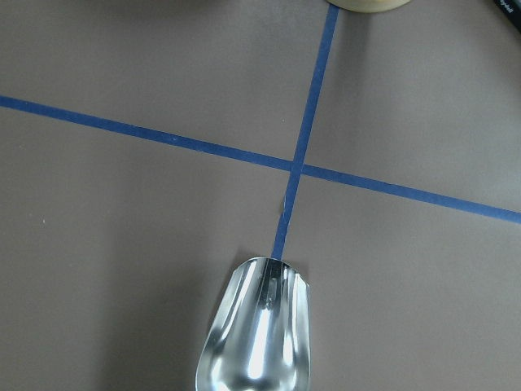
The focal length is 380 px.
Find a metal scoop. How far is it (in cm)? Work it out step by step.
Position in the image: (256, 350)
Edge pixels: (212, 324), (308, 324)
Size in pixels = 308 - 212 = 96 px
Actual size ≈ 8.7 cm
Depth = focal length × actual size / size in pixels = 380 × 8.7 / 96 = 34.4 cm
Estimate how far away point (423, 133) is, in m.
0.360
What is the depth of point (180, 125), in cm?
35.3
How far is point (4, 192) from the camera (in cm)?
34.9
